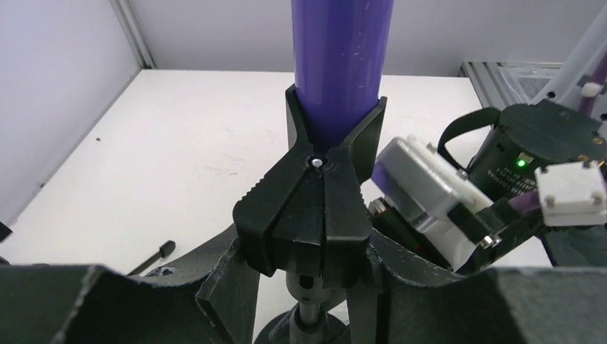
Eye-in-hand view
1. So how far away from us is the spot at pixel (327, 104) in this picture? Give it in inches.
about 4.8 inches
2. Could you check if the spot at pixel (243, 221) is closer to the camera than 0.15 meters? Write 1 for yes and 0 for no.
1
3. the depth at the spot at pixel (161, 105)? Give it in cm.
about 59.5 centimeters
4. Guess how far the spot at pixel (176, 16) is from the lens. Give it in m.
about 0.648 meters
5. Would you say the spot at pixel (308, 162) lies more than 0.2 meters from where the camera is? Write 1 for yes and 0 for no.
0
